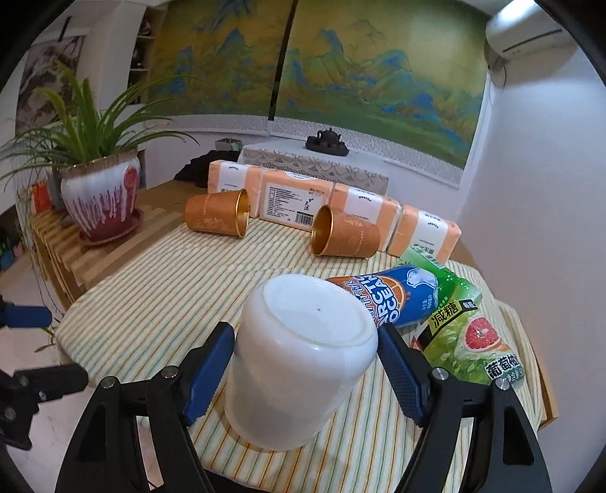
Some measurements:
Prompt: How far is the spot at pixel 292,375 from where the picture was taken?
Response: 0.085 m.

Prompt: Which one is closer up, the spot at pixel 149,173 or the spot at pixel 306,73?
Response: The spot at pixel 306,73.

Prompt: how far between the spot at pixel 149,173 and the spot at pixel 306,73
Response: 1.980 m.

Prompt: How far apart are the spot at pixel 139,311 and the spot at pixel 280,156 in real space, point to point?
Response: 0.974 m.

Prompt: Which of the two, the spot at pixel 292,269 or the spot at pixel 280,156, is further from the camera?
Response: The spot at pixel 280,156.

